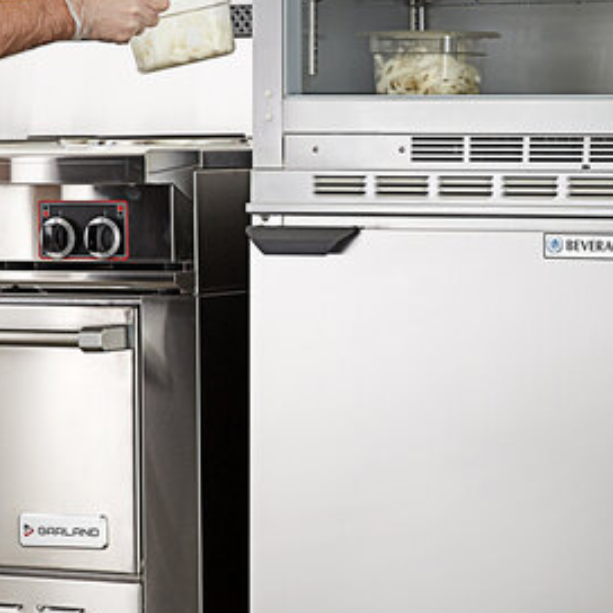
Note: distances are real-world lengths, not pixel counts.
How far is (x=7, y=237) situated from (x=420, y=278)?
76cm

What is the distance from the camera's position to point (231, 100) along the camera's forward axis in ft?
15.9

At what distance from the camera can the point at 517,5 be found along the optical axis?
4.53 m

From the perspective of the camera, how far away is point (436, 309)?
3978 mm

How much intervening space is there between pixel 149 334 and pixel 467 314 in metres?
0.56

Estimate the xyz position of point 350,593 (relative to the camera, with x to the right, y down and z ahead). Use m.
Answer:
(0.07, 0.48, 4.07)

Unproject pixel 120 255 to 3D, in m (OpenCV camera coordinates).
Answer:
(-0.32, -0.09, 4.17)

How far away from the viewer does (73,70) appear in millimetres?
5025

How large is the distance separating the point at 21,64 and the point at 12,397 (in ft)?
3.46

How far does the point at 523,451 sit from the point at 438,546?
0.22 m

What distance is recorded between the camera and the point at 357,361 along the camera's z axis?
13.3 feet

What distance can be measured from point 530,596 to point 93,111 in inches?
63.2

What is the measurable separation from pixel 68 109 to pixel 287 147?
3.24 ft

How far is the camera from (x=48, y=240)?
4204 millimetres

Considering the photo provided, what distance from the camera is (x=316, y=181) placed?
4.11m

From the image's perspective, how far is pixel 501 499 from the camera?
3.94 meters

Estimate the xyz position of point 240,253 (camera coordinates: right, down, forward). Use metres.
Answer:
(-0.12, -0.09, 4.27)

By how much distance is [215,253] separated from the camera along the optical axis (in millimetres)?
4201
